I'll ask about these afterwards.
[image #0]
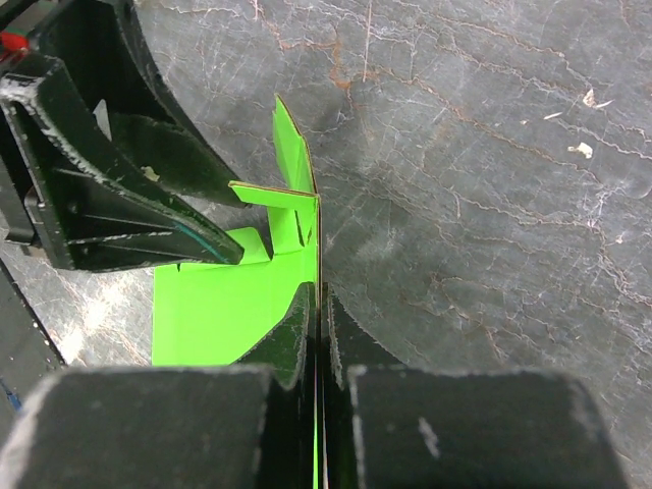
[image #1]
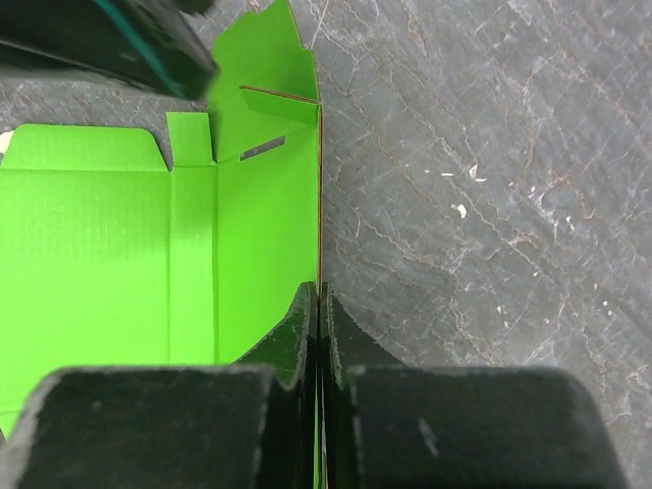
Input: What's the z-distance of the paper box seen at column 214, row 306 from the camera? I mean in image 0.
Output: Maybe 0.251 m.
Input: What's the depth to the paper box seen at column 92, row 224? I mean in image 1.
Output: About 0.197 m from the camera.
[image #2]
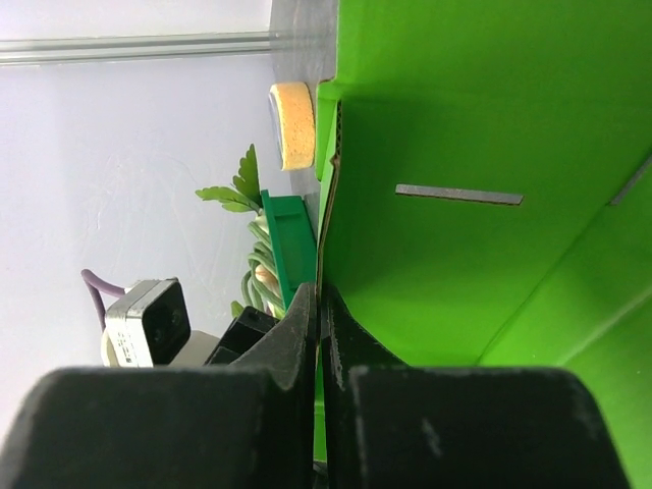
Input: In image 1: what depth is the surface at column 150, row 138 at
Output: The depth is 0.204 m.
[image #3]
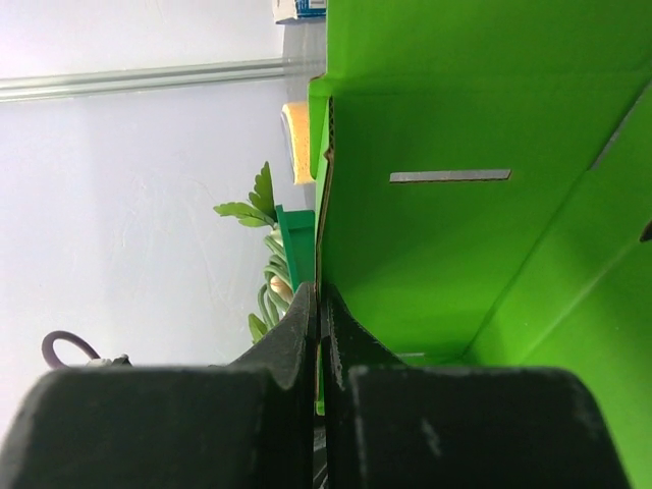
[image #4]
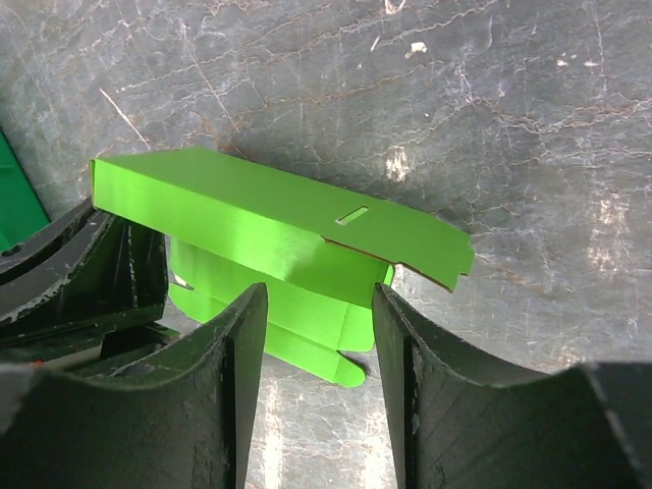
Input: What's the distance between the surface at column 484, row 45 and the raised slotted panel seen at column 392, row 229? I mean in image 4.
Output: Roughly 0.095 m.
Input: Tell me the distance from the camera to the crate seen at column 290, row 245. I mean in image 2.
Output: Approximately 0.540 m.
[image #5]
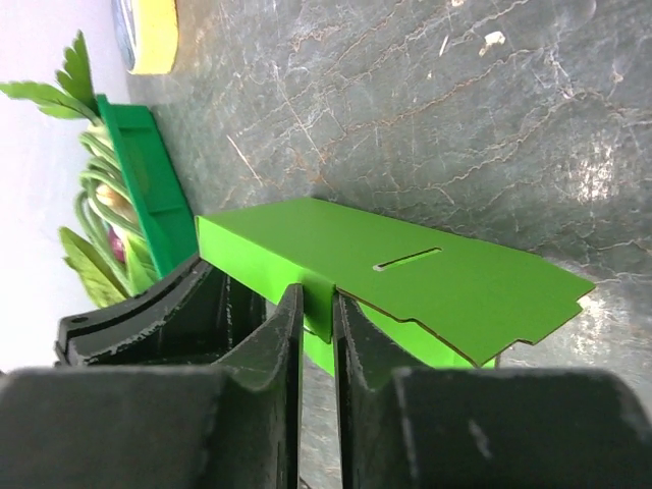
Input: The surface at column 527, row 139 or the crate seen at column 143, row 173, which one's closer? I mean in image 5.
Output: It looks like the surface at column 527, row 139 is nearer.
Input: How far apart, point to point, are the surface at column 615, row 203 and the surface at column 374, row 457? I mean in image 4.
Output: About 0.208 m, straight-line.
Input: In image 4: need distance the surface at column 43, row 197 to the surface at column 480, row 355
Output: ~0.442 m
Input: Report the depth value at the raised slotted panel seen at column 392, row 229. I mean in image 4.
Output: Around 0.176 m.
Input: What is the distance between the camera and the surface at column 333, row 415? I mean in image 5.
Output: That's 0.312 m.
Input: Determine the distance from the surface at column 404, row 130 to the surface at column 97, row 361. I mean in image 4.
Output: 0.185 m or so.
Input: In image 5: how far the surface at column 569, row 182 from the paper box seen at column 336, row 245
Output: I'd say 0.090 m.
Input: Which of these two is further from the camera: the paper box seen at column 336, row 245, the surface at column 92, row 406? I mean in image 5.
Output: The paper box seen at column 336, row 245, I'd say.
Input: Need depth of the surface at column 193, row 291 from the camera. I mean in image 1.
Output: Close to 0.205 m.
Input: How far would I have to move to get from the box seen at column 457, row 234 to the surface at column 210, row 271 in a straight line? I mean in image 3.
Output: It's about 0.694 m.
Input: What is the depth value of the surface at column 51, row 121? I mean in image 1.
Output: Its depth is about 0.196 m.
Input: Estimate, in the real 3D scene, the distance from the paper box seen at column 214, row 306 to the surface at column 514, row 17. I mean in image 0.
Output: Roughly 0.235 m.
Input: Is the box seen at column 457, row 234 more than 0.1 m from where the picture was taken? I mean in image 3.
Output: yes
